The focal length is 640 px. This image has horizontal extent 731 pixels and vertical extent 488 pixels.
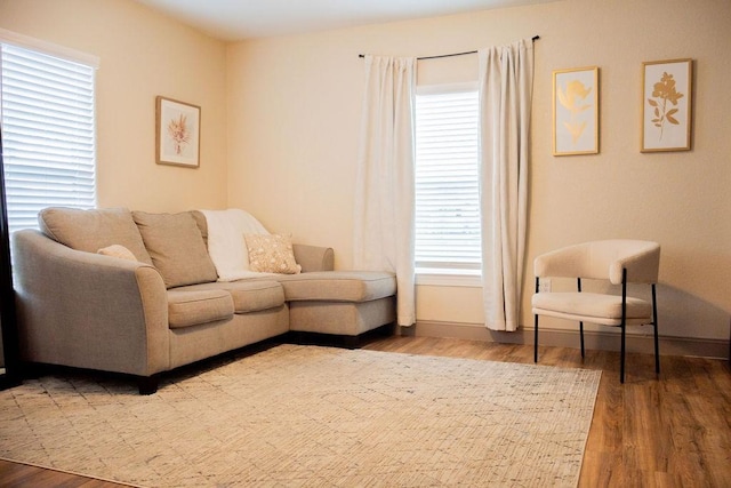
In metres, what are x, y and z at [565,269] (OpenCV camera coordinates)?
(1.31, 0.16, 4.16)

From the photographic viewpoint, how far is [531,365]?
3.97 meters

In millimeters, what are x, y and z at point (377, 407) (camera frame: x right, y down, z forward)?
(57, 782, 3041)

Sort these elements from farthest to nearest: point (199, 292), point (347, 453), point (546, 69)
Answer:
point (546, 69), point (199, 292), point (347, 453)

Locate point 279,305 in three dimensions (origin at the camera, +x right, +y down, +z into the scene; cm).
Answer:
(-60, 43, 445)

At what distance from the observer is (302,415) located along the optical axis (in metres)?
2.91

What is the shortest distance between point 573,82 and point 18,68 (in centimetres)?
360

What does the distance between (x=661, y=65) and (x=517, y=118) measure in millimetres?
988

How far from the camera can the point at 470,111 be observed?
4875 millimetres

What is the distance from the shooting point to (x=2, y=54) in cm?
366

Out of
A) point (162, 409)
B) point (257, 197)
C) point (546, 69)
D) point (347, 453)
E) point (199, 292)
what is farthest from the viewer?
point (257, 197)

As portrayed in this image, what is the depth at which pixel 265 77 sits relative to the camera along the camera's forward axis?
5562 millimetres

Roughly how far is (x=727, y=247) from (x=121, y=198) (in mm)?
4114

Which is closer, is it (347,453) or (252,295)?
(347,453)

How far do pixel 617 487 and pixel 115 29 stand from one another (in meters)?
4.15

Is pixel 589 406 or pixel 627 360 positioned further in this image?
pixel 627 360

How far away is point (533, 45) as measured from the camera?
4609 millimetres

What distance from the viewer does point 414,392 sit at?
3.31 metres

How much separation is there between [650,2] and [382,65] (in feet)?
6.43

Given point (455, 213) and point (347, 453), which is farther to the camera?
point (455, 213)

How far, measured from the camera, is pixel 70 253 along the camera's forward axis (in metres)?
3.38

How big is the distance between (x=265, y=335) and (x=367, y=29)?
261 cm

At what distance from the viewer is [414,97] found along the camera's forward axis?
196 inches
